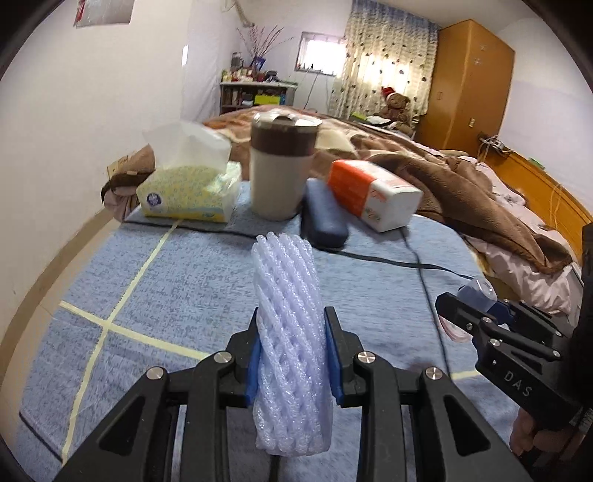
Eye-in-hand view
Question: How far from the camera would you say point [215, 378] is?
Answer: 0.064 metres or so.

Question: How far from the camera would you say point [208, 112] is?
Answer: 1.712 metres or so.

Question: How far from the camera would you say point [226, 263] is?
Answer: 0.234 metres or so.

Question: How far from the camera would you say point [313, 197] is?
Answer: 0.314 metres or so.

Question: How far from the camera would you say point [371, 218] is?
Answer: 0.312 metres or so.

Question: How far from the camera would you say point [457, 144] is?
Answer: 1.398 metres or so.

